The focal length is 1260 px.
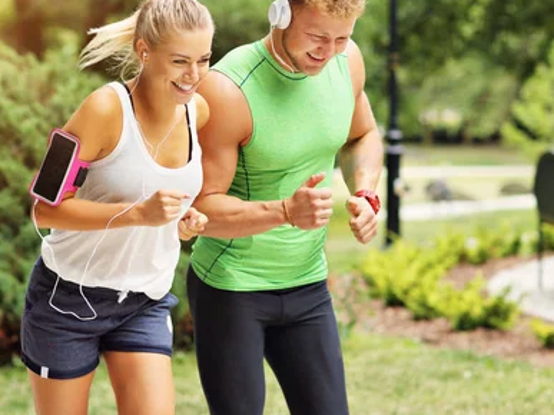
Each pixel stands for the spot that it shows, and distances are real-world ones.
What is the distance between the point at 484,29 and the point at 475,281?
16.7 metres

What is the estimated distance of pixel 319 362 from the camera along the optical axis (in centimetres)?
367

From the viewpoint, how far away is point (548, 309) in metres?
9.95

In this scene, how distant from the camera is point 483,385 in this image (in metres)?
7.36

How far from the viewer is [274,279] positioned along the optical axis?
3.61 metres

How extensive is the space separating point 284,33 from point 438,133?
58595 millimetres

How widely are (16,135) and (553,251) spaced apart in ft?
21.6

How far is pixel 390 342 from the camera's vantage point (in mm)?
8851

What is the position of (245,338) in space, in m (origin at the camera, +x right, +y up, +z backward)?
(-0.09, -0.37, -3.58)

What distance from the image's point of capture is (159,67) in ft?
10.6

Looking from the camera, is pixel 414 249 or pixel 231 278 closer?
pixel 231 278

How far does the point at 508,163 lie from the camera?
4305 centimetres

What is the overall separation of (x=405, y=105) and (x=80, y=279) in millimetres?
29068

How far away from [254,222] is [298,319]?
0.43m

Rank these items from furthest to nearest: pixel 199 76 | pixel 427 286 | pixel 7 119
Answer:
pixel 427 286 → pixel 7 119 → pixel 199 76

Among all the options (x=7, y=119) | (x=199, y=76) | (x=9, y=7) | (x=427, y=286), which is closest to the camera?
(x=199, y=76)

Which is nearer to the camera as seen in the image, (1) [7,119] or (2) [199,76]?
(2) [199,76]

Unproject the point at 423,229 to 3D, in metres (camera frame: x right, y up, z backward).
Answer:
(2.22, -0.34, -19.08)

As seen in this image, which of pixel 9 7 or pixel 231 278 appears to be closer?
pixel 231 278

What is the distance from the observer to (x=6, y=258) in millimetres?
7985

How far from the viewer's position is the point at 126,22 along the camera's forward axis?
11.1ft

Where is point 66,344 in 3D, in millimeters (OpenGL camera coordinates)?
(-561, -365, -3366)

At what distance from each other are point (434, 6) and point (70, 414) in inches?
882
